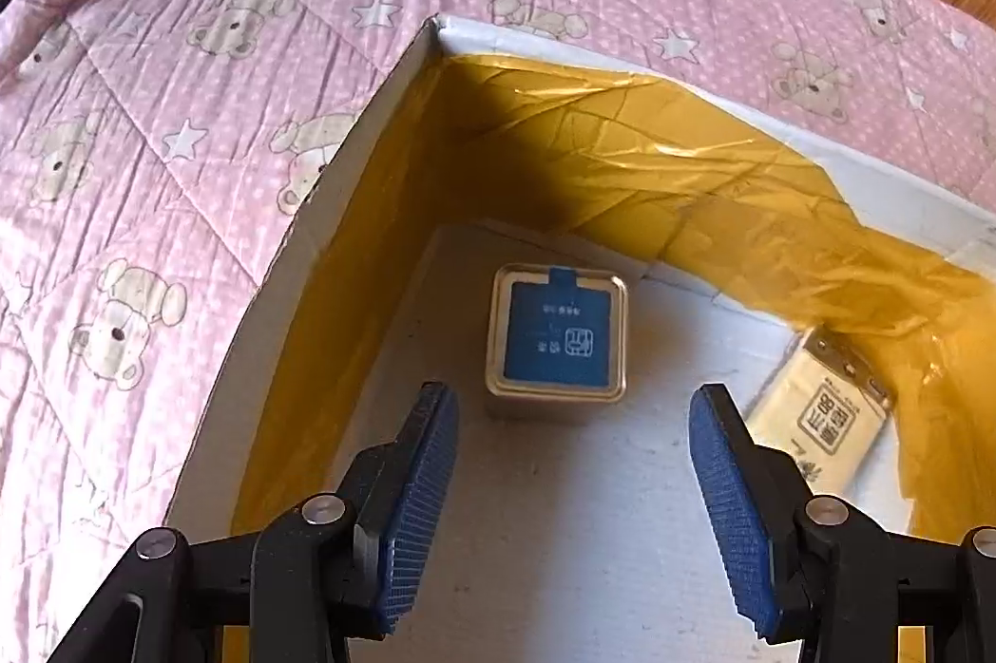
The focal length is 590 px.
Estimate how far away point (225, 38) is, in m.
0.287
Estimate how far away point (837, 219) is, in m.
0.184
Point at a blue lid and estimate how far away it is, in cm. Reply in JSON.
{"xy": [558, 344], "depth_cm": 19.2}
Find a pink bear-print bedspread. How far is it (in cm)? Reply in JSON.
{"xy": [102, 206], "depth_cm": 23.4}
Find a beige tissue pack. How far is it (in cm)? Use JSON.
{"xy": [831, 420], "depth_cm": 21.7}
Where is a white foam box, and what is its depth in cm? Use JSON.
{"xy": [890, 173], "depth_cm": 15.8}
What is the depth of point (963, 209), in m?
0.158
